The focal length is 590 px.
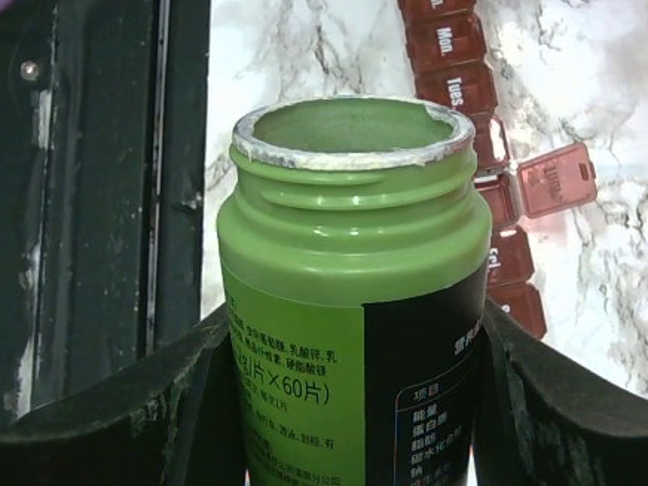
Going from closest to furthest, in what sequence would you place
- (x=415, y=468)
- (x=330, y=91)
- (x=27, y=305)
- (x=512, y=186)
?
(x=415, y=468)
(x=512, y=186)
(x=330, y=91)
(x=27, y=305)

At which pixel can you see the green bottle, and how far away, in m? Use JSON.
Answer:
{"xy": [352, 299], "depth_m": 0.086}

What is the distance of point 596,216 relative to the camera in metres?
0.29

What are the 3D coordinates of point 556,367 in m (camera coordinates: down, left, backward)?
(0.020, -0.037, -0.090)

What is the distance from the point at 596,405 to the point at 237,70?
0.31 metres

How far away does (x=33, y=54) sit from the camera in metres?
0.37

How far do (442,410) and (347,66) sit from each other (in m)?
0.26

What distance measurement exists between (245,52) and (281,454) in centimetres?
28.4

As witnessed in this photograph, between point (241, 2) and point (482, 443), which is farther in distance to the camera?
point (241, 2)

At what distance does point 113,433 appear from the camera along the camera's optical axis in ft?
0.23

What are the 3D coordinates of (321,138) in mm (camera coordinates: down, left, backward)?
(-20, 0, -112)

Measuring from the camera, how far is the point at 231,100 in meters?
0.34

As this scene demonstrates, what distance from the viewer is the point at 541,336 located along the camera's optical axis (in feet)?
0.87

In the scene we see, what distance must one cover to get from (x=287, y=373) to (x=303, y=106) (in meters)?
0.05

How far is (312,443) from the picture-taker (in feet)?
0.33

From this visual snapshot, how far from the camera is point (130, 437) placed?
7.4 cm

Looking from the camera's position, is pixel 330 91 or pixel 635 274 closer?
pixel 635 274

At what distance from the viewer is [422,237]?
0.284ft
